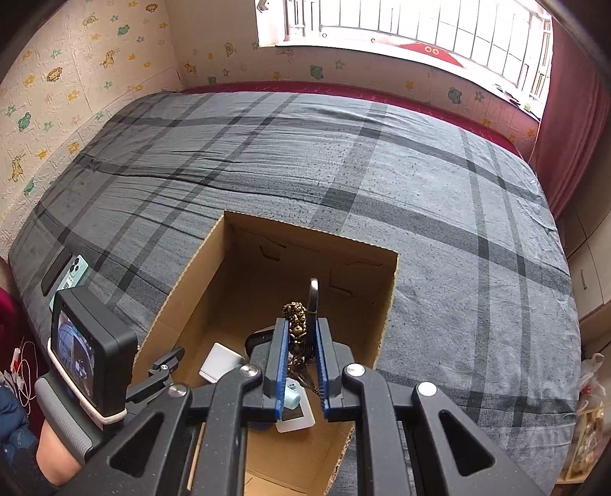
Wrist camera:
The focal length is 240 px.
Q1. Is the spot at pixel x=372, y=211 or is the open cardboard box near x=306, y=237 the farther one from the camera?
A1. the spot at pixel x=372, y=211

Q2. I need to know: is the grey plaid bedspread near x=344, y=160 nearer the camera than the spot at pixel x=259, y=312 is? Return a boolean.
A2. false

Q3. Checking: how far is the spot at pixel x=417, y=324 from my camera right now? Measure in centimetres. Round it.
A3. about 30 cm

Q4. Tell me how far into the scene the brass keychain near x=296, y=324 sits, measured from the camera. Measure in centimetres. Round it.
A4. about 11 cm

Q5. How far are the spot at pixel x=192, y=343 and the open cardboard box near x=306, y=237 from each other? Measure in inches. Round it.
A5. about 8 in

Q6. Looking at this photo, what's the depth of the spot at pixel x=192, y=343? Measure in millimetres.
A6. about 279 mm

